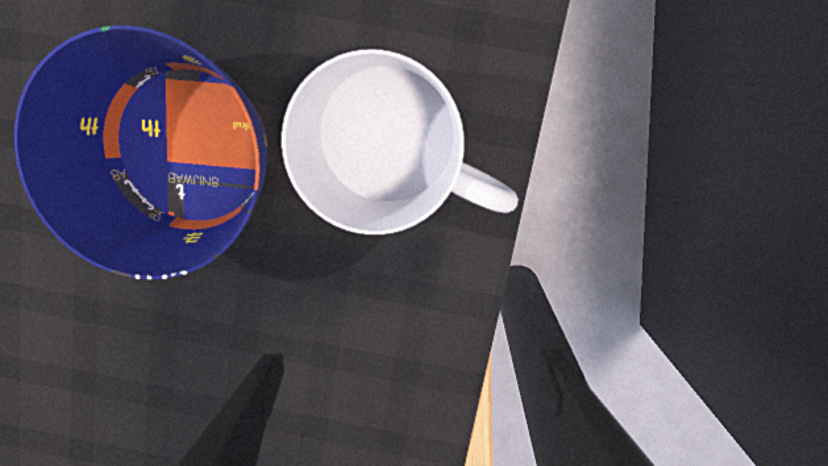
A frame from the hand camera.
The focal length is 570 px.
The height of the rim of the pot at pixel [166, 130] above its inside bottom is 5 cm.
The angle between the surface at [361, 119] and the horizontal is 0°.
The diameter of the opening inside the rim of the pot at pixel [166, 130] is 10 cm.
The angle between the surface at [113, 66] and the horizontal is 75°.
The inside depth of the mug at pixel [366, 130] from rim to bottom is 5 cm.
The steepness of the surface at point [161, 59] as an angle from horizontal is 74°.
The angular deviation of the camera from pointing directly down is 14°.
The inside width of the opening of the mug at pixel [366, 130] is 7 cm.
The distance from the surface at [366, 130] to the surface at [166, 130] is 10 cm.
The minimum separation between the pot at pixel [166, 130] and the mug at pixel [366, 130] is 1 cm.
